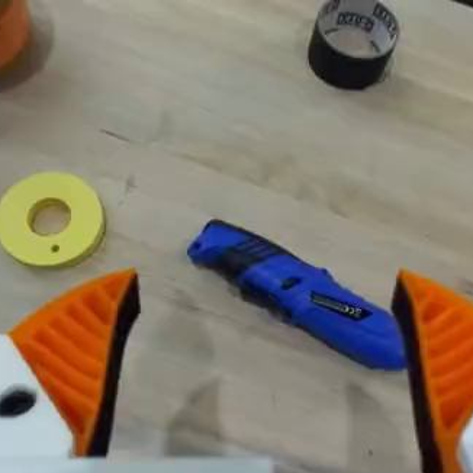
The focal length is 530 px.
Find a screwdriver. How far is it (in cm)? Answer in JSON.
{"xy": [298, 295], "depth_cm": 43.0}
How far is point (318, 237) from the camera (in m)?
0.493
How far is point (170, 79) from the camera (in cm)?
53.7
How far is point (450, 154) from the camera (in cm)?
54.0
